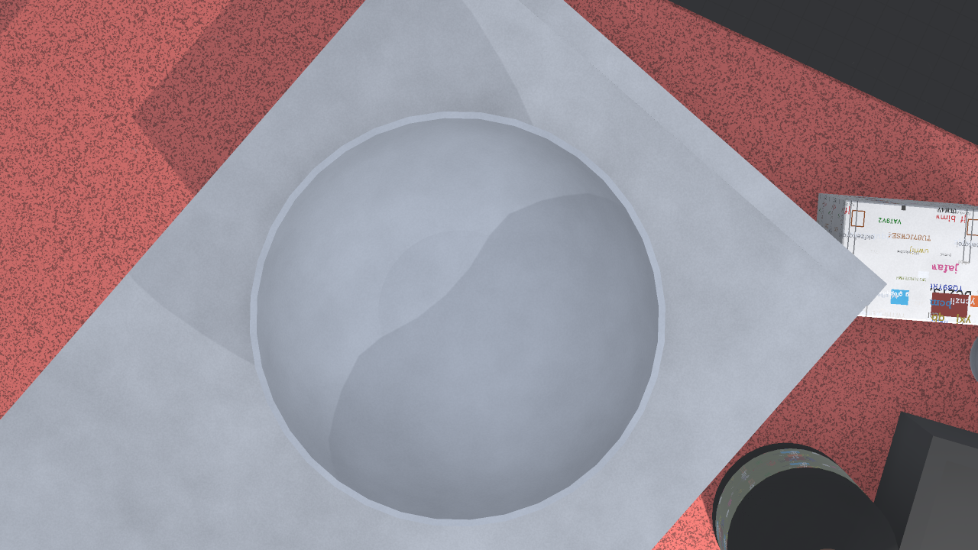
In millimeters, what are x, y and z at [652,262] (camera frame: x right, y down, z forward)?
(72, -6, 1639)

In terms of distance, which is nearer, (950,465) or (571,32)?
(571,32)

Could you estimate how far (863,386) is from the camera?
7.271 feet

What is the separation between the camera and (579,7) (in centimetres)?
220.7

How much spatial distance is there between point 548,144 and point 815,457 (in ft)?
1.773

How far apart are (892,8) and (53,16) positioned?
38.05 inches

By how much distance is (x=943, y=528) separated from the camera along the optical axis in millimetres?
2217

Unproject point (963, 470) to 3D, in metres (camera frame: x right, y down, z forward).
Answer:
(0.284, 0.117, 2.215)

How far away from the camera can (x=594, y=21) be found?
220.8 centimetres

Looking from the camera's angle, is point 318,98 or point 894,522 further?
point 894,522

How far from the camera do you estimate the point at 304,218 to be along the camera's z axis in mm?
1663

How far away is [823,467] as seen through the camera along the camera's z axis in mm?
2073

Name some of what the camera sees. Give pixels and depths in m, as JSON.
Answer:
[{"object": "bowl", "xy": [457, 318], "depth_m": 1.707}]

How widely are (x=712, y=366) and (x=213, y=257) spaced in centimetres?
23.6

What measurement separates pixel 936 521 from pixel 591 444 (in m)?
0.600

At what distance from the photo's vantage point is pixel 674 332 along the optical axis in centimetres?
171.1

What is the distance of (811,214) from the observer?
2.212 m
